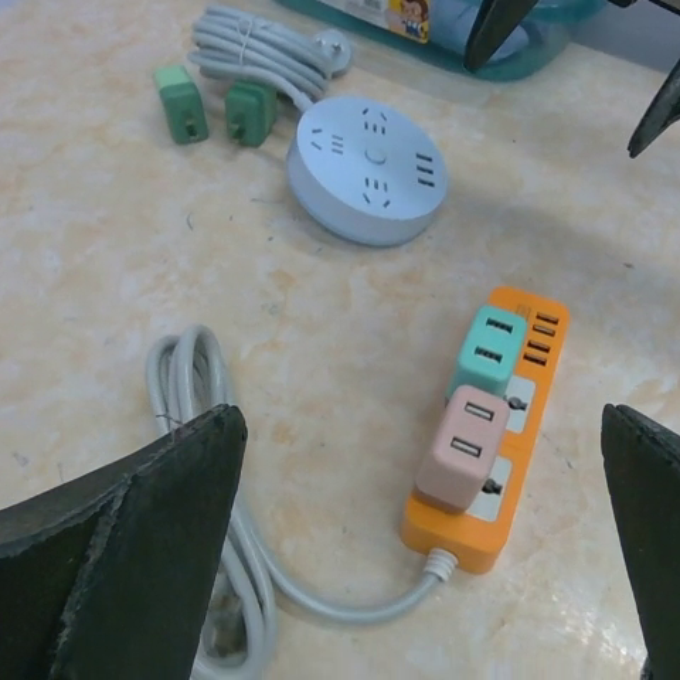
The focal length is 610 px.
If a gripper can open just wide enough to grasp the pink USB plug at pixel (x=458, y=461), can it open wide enough to grasp the round white socket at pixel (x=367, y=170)?
no
False or true: from the camera, it is false that the round white socket is right of the orange power strip?
true
In Hebrew reading order, which of the teal USB plug at pixel (x=492, y=346) or the green plug at pixel (x=174, y=85) would be read first?
the teal USB plug
If the round white socket were put where the orange power strip is and the orange power strip where the round white socket is, would the orange power strip be moving toward the camera?
no
If you cut out the pink USB plug at pixel (x=458, y=461) and the green plug at pixel (x=174, y=85) and pasted them in a row keeping their left-to-right order, which would be leftmost, the pink USB plug at pixel (x=458, y=461) or the green plug at pixel (x=174, y=85)?
the green plug
A person stands in front of the camera, facing it. Which of their hands, right or left, is nearer to the orange power strip?
left
